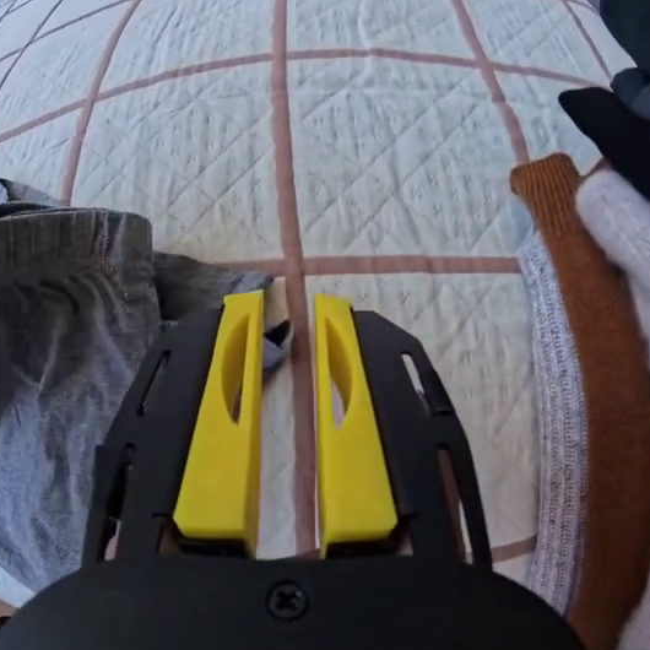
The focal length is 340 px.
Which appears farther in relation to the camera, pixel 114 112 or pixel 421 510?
pixel 114 112

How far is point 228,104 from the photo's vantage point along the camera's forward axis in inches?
9.86

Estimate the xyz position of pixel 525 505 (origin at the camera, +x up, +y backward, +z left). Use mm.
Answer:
(-126, -203, -147)

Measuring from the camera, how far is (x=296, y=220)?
0.773 feet

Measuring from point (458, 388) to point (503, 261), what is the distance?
0.326ft

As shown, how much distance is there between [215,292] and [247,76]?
7.89 inches

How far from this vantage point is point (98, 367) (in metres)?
0.209

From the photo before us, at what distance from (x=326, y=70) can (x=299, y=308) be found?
0.214 m

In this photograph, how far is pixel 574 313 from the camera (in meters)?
0.163

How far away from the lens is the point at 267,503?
7.98 inches

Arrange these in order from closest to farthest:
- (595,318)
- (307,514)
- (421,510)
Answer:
(421,510) < (595,318) < (307,514)

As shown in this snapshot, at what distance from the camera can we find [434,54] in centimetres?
25.9

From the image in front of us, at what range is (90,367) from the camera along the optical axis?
0.210 meters

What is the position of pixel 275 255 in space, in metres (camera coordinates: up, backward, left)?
(0.048, -0.231, 0.034)

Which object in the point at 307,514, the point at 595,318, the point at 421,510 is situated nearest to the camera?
the point at 421,510

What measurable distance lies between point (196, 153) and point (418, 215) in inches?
6.98

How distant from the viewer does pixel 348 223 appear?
0.774ft

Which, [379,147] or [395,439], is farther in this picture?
[379,147]

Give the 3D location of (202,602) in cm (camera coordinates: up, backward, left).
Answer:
(-4.3, -4.0, 1.8)

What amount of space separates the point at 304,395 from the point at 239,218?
13.2 centimetres

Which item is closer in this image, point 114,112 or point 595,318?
point 595,318

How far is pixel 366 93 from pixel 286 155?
9.0 centimetres

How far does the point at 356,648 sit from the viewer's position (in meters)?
0.037
